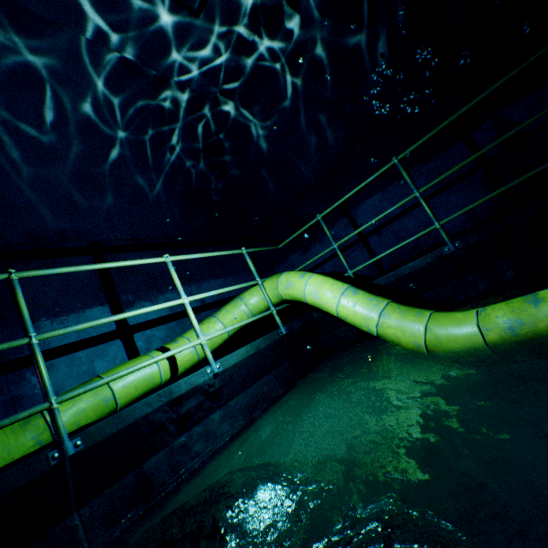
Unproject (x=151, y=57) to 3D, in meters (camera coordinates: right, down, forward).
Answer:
(-1.56, -2.75, 3.48)

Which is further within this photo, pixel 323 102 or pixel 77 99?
pixel 323 102

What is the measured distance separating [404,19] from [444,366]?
4694 mm

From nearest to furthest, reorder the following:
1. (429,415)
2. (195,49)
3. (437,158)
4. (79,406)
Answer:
(429,415) < (79,406) < (195,49) < (437,158)

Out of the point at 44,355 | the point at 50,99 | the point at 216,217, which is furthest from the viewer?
the point at 216,217

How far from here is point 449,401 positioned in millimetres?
1729

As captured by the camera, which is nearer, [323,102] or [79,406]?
[79,406]

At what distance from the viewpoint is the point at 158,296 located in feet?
13.9

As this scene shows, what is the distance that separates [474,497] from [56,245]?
4457 millimetres

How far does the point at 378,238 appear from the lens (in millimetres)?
5051

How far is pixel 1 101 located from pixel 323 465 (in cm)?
463

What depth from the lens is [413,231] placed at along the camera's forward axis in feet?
15.4

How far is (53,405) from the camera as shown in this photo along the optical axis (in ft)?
5.88

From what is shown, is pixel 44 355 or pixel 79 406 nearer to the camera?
pixel 79 406

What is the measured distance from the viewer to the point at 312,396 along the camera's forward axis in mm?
3451

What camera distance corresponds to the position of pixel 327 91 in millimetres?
4621

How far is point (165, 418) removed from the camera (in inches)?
91.5

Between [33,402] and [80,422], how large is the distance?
83 centimetres

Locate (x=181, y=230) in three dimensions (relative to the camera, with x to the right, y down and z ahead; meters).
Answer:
(-1.70, -0.79, 5.00)

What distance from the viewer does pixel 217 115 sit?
4.85 m

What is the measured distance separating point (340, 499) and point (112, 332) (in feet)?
10.9

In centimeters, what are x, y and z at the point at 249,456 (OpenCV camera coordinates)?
(-22, 168, 252)

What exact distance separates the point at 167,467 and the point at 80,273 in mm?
2640
